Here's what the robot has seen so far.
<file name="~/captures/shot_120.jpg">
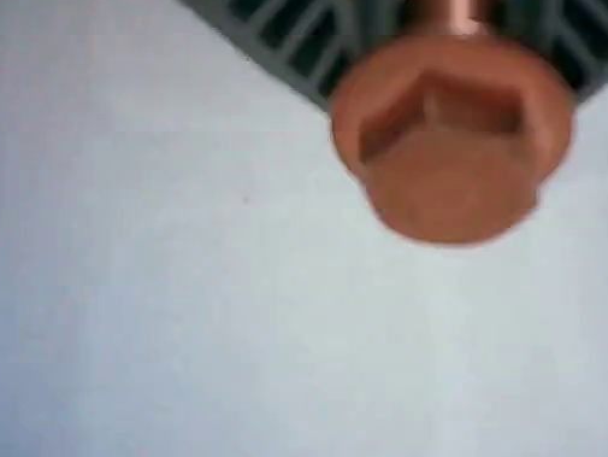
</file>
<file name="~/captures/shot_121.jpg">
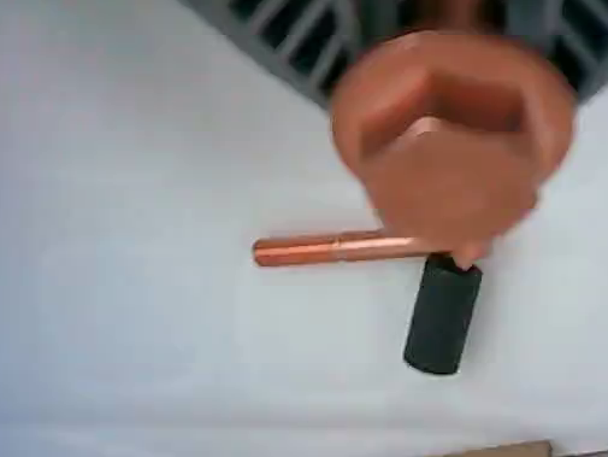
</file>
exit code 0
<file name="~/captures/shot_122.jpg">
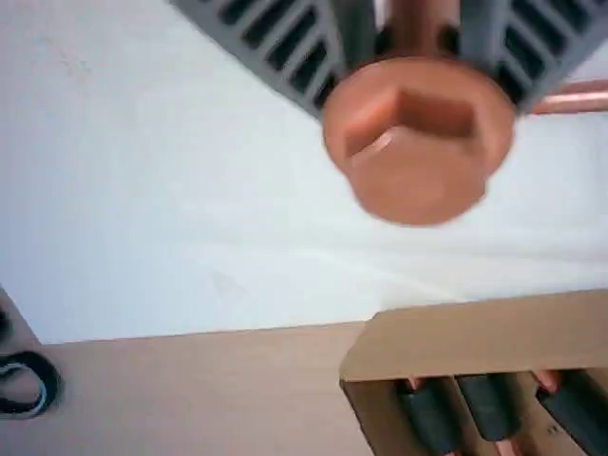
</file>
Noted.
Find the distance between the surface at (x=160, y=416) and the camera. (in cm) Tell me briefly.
That's 23.7 centimeters.
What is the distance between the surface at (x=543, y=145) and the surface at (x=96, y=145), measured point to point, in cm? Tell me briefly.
They're about 20.0 centimeters apart.
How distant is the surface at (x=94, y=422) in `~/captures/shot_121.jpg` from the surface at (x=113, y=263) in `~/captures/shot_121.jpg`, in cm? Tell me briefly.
The distance is about 9.0 centimeters.
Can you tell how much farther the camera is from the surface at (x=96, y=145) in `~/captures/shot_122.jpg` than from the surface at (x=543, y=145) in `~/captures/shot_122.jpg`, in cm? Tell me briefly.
Estimated 4.1 centimeters.
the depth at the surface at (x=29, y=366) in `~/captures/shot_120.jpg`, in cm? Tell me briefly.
Depth: 22.4 centimeters.
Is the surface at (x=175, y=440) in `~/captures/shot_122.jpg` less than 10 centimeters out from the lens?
no
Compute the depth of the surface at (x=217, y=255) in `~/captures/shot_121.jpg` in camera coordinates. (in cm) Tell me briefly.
33.7 centimeters from the camera.
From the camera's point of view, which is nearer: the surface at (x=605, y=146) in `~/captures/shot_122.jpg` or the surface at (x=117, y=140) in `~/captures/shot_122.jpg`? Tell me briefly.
The surface at (x=605, y=146) in `~/captures/shot_122.jpg` is nearer.
